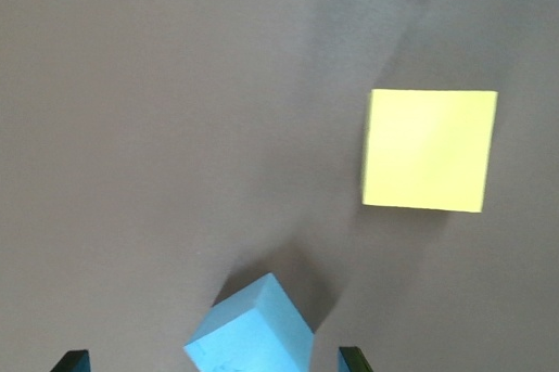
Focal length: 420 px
Is the gap between the gripper fingertips and the blue block at pixel (251, 347) at most 0.06 meters, measured in a straight line?
no
Keeping the yellow block at pixel (429, 136) where it is, which way must the blue block at pixel (251, 347) be moved to reach it, right or left?
right
So the gripper's too far from the yellow block at pixel (429, 136) — which way should it move in the image, up or down?
up
Moving 0.04 meters along the pointing direction, do the gripper's fingertips overshoot the yellow block at pixel (429, 136)?
no
